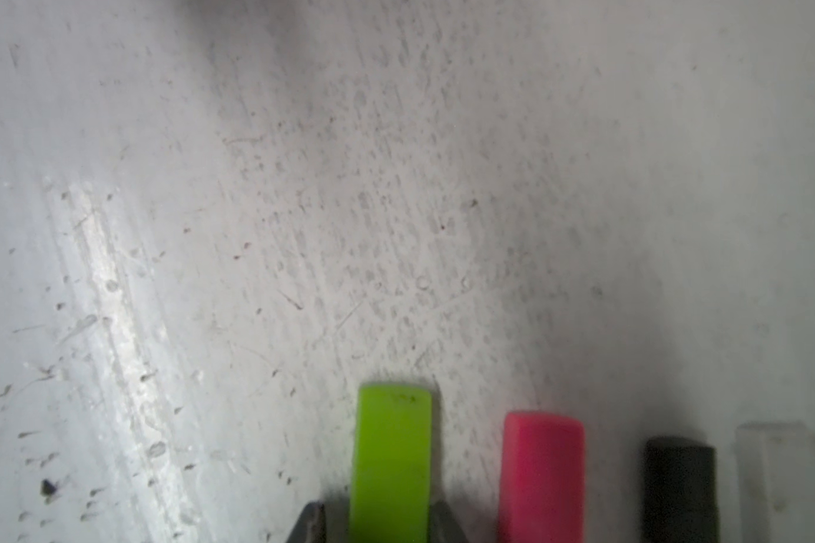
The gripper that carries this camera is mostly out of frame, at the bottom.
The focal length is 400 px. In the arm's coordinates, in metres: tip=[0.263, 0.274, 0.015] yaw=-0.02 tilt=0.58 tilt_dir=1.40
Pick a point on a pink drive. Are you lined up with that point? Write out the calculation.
Pink drive: at (540, 517)
Where the gripper would land: (379, 524)
Error right in the image ≈ 0.039 m
Error up in the image ≈ 0.002 m
Image right, in the arm's axes = (cos(yaw), sin(yaw)) = (cos(-0.02), sin(-0.02)) = (1.000, -0.020)
Image up, in the arm's axes = (-sin(yaw), cos(yaw)) = (0.020, 1.000)
Move = error right × image right + error up × image up = 0.039 × (1.000, -0.020) + 0.002 × (0.020, 1.000) = (0.039, 0.001) m
New position = tip + move = (0.263, 0.274) + (0.039, 0.001) = (0.302, 0.275) m
Distance to move = √(0.039² + 0.001²) = 0.039 m
Lined up (within 0.02 m)? 0.039 ≥ 0.02, so no
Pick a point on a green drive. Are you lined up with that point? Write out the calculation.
Green drive: at (387, 467)
Where the gripper would land: (379, 524)
Error right in the image ≈ 0.002 m
Error up in the image ≈ 0.014 m
Image right, in the arm's axes = (cos(yaw), sin(yaw)) = (cos(-0.02), sin(-0.02)) = (1.000, -0.020)
Image up, in the arm's axes = (-sin(yaw), cos(yaw)) = (0.020, 1.000)
Move = error right × image right + error up × image up = 0.002 × (1.000, -0.020) + 0.014 × (0.020, 1.000) = (0.002, 0.014) m
New position = tip + move = (0.263, 0.274) + (0.002, 0.014) = (0.265, 0.288) m
Distance to move = √(0.002² + 0.014²) = 0.014 m
Lined up (within 0.02 m)? 0.014 < 0.02, so yes
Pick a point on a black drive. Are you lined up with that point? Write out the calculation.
Black drive: at (682, 535)
Where the gripper would land: (379, 524)
Error right in the image ≈ 0.076 m
Error up in the image ≈ -0.003 m
Image right, in the arm's axes = (cos(yaw), sin(yaw)) = (cos(-0.02), sin(-0.02)) = (1.000, -0.020)
Image up, in the arm's axes = (-sin(yaw), cos(yaw)) = (0.020, 1.000)
Move = error right × image right + error up × image up = 0.076 × (1.000, -0.020) + (-0.003) × (0.020, 1.000) = (0.076, -0.005) m
New position = tip + move = (0.263, 0.274) + (0.076, -0.005) = (0.339, 0.269) m
Distance to move = √(0.076² + (-0.005)²) = 0.076 m
Lined up (within 0.02 m)? 0.076 ≥ 0.02, so no
